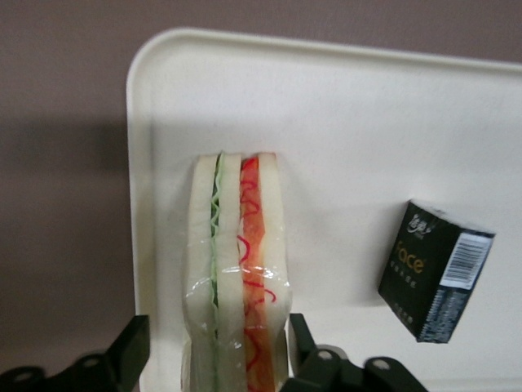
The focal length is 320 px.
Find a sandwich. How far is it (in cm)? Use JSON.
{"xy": [236, 289], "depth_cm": 13.7}
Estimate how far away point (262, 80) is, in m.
0.187
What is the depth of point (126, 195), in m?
0.199
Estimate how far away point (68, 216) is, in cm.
19.8
